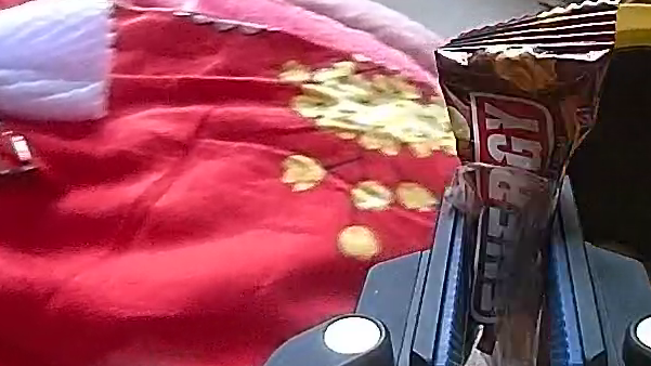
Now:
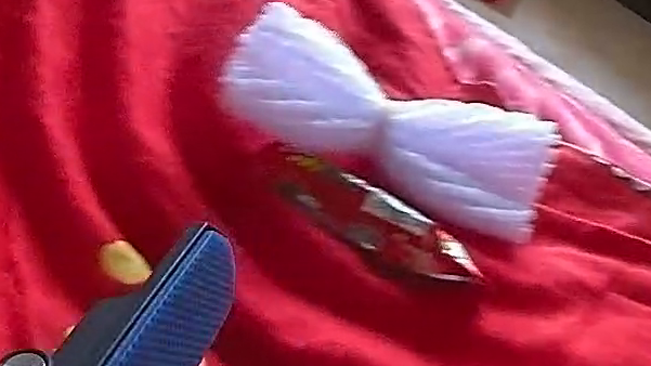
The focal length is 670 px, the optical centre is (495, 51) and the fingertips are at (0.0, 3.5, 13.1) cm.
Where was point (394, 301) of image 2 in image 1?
out of view
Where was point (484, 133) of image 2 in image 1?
[44, 25]
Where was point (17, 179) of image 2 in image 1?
out of view
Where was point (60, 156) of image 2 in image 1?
out of view
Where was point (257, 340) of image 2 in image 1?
out of view
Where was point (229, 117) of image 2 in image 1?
out of view
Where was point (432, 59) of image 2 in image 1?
out of view
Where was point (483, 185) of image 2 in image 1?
[51, 75]
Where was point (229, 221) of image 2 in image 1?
out of view
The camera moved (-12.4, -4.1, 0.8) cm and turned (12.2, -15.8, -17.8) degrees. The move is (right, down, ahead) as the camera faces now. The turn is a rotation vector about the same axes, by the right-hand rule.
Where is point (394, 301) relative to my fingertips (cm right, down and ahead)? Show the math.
Same point in image 1: out of view, so can't triangulate
Estimated depth: about 24.2 cm
Right of the camera: about -3.9 cm
Down from the camera: about 9.6 cm
Offset = (right, down, depth) - fingertips = (-3.9, 9.6, 24.2) - (0.0, 3.5, 13.1) = (-3.9, 6.1, 11.1) cm
Between the fingers? no
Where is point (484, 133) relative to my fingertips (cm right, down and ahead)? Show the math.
Same point in image 1: (44, 25)
Lens distortion: too large to triangulate
Estimated depth: about 29.6 cm
Right of the camera = (x - centre x) * depth / focal length = (484 - 495) * 29.6 / 670 = -0.5 cm
Down from the camera = (y - centre y) * depth / focal length = (133 - 51) * 29.6 / 670 = 3.6 cm
Offset = (right, down, depth) - fingertips = (-0.5, 3.6, 29.6) - (0.0, 3.5, 13.1) = (-0.5, 0.1, 16.5) cm
Between the fingers? no
